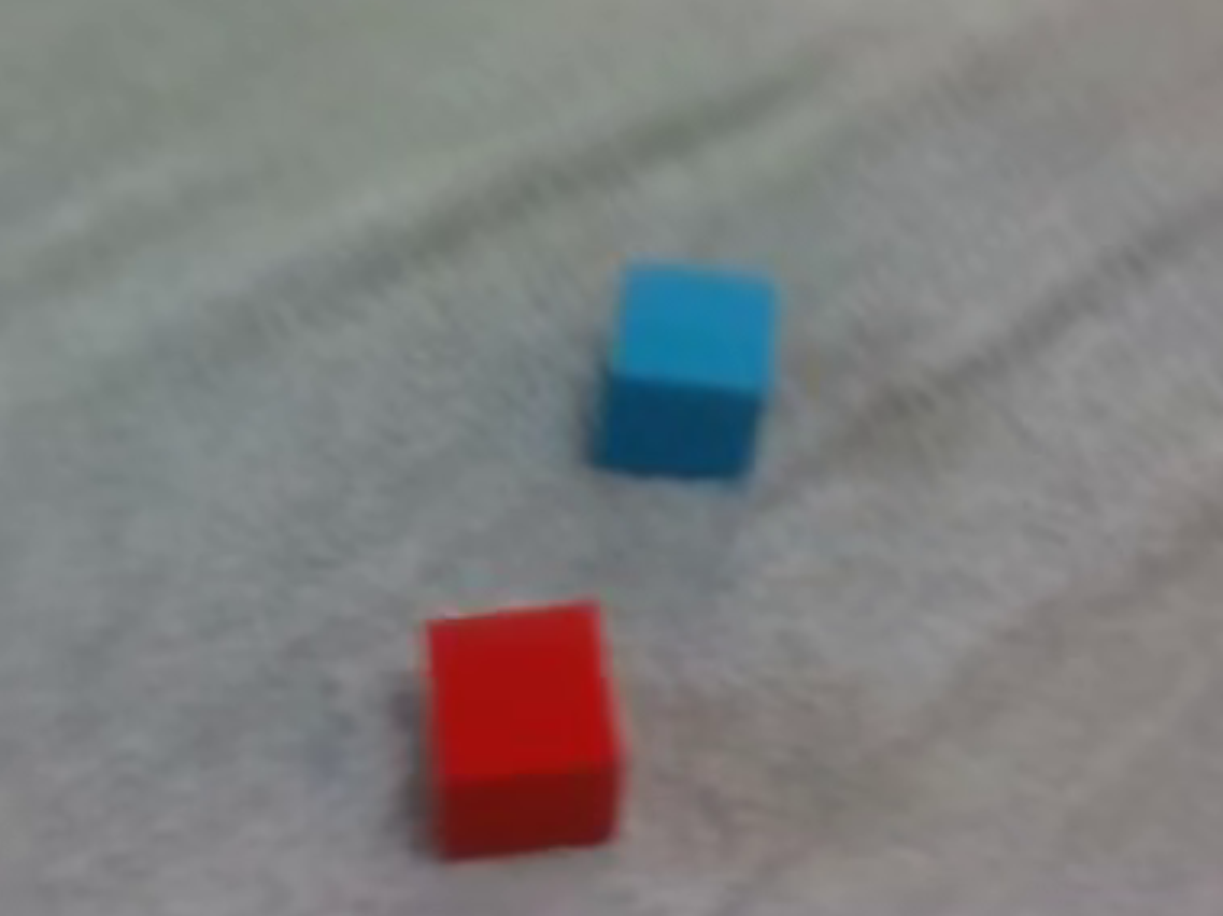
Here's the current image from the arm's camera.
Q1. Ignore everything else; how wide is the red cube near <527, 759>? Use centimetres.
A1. Approximately 3.8 cm.

